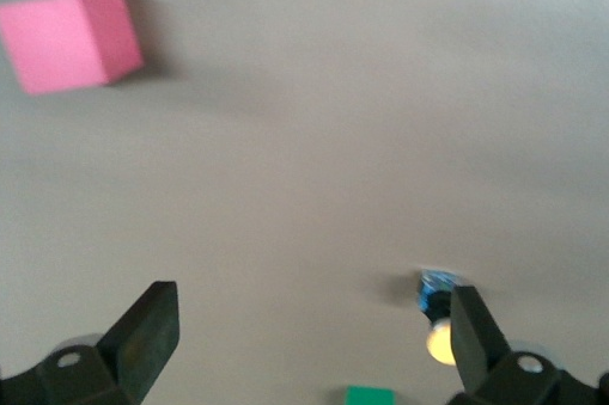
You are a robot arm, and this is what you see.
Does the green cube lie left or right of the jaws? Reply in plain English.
Right!
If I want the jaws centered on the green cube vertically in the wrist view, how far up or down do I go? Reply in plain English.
Should be 24.0 centimetres down.
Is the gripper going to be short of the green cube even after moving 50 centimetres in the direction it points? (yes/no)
No.
